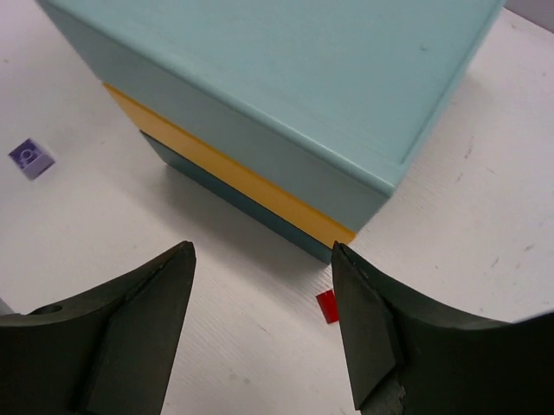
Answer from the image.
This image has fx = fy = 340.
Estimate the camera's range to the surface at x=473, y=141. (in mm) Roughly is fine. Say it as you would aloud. four hundred fourteen millimetres
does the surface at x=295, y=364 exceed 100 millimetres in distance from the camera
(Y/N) Y
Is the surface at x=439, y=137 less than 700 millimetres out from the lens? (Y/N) Y
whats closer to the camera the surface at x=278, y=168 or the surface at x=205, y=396 the surface at x=278, y=168
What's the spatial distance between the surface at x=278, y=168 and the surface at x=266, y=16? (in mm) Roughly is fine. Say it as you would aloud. eighty-three millimetres
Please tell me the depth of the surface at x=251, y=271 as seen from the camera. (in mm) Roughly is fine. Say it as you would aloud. three hundred seventy-three millimetres
